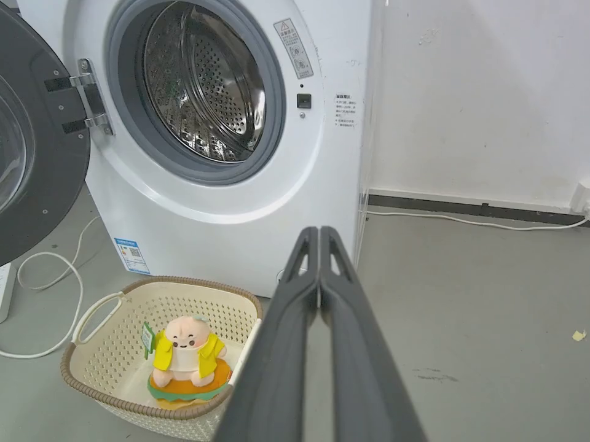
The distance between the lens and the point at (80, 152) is 57.4 cm.
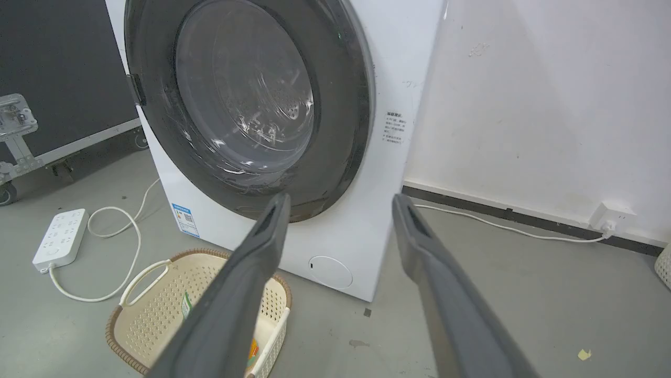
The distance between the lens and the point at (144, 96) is 50.0 cm.
